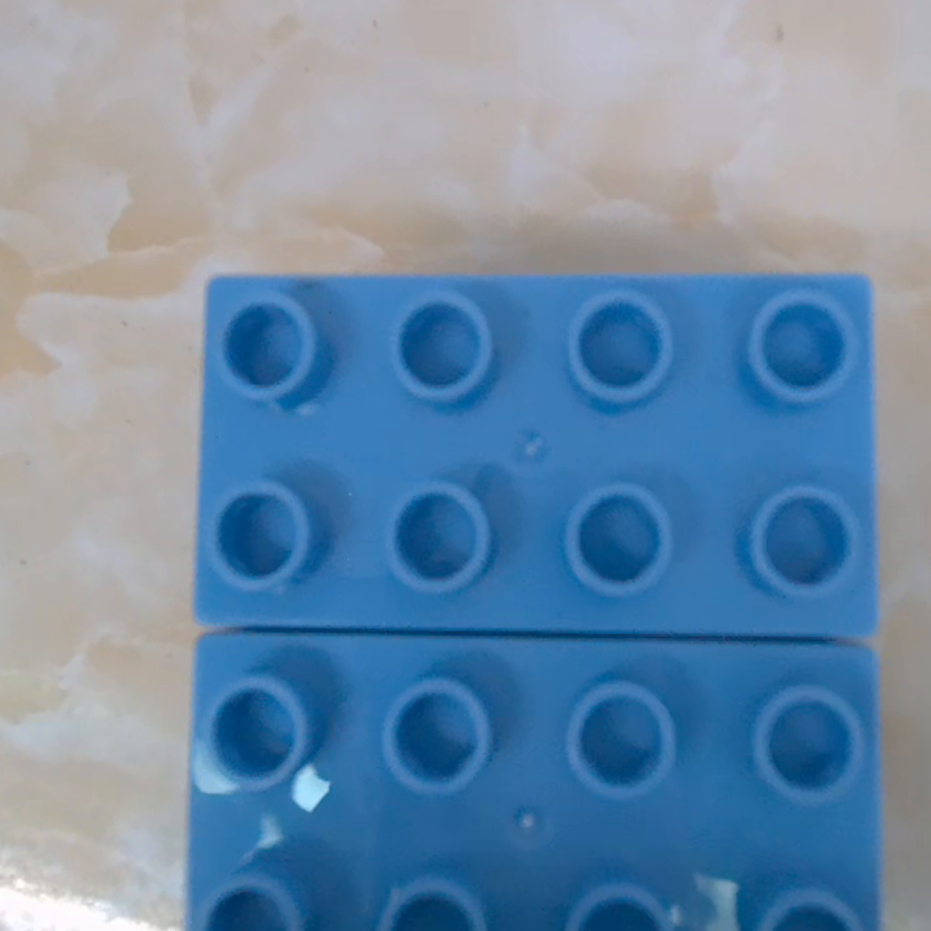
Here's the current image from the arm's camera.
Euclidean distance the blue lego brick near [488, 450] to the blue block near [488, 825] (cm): 3.1
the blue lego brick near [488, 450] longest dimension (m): 0.061
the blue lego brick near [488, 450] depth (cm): 8.4
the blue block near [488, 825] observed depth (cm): 8.1
